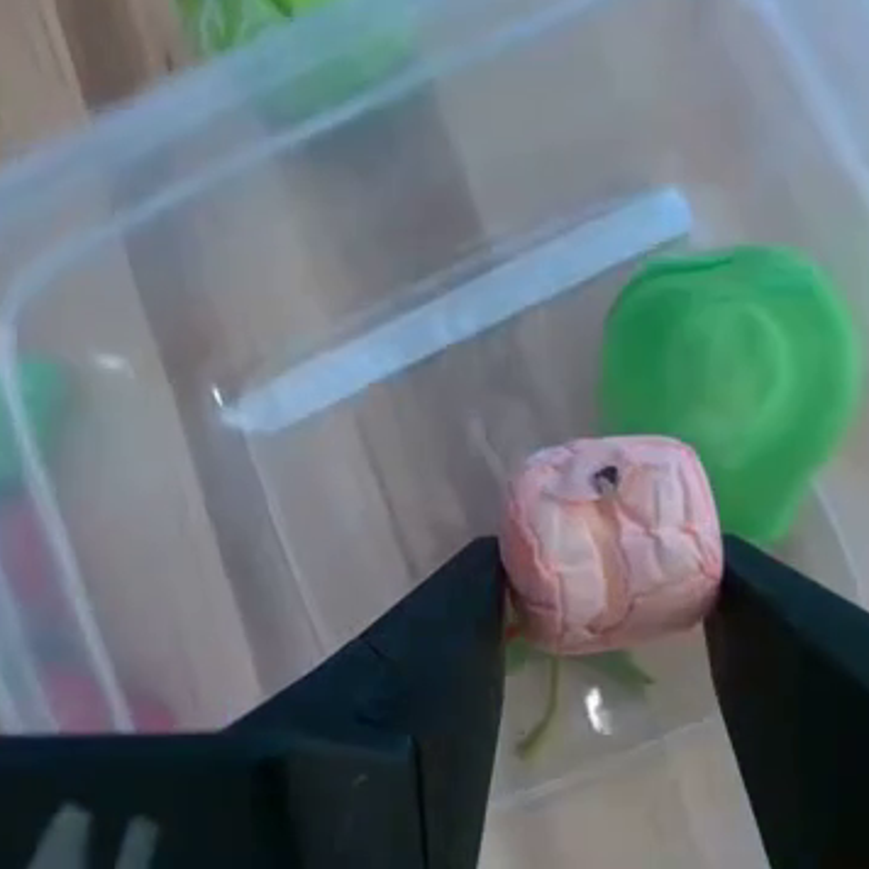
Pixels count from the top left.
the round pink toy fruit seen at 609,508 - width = 26 mm
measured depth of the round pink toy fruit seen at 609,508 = 96 mm
